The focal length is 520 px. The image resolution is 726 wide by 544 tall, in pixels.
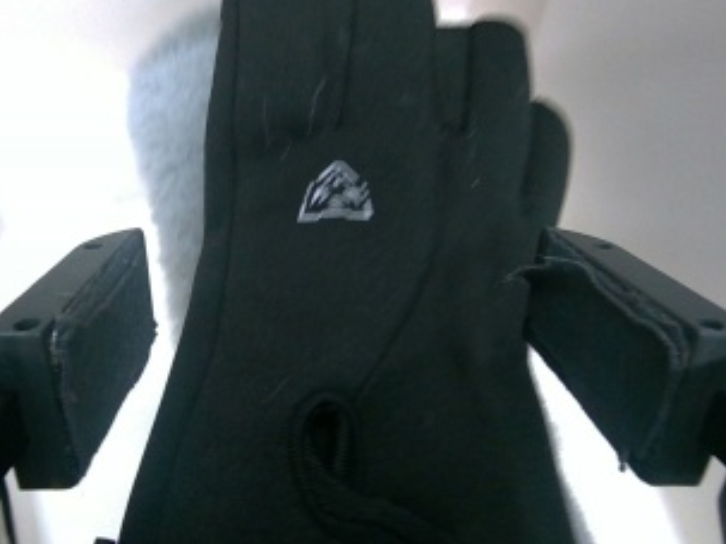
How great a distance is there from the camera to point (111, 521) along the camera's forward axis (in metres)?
0.163

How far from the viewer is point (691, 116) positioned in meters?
0.252

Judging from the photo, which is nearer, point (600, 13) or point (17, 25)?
point (17, 25)

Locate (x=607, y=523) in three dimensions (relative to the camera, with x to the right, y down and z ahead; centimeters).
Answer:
(8.6, 8.9, 19.3)

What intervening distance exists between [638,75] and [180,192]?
0.704 ft

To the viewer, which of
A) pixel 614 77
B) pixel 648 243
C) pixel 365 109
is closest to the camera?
pixel 365 109

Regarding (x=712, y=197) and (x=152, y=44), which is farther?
(x=712, y=197)

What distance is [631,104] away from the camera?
249 millimetres

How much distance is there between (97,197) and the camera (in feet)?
0.639

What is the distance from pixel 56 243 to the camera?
0.187 metres

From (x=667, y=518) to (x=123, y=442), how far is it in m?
0.194

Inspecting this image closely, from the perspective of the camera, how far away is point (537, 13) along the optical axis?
255 millimetres

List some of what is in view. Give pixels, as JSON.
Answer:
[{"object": "small white emblem", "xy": [336, 195]}, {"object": "black glove", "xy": [351, 331]}]

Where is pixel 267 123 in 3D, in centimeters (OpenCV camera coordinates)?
(-3.0, -4.6, 15.8)

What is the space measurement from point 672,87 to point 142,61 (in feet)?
0.782

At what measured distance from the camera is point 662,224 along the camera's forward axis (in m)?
0.234

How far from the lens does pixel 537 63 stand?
0.808 feet

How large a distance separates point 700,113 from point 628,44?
0.150 ft
